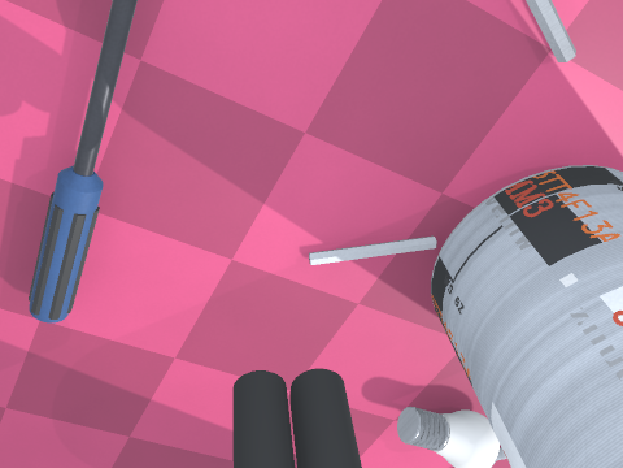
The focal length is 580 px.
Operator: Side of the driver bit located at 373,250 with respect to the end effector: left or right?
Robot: right
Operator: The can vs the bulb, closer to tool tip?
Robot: can
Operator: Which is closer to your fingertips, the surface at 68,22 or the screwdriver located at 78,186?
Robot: screwdriver located at 78,186
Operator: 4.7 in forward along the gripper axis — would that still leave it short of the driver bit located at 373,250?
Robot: no
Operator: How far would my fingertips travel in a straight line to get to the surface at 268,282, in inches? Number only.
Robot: 2.5
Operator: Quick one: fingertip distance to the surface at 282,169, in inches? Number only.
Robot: 2.6
